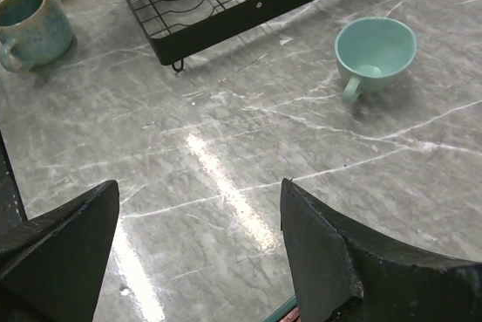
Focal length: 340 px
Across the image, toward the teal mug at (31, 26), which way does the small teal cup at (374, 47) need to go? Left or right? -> left
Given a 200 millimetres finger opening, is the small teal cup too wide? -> No.
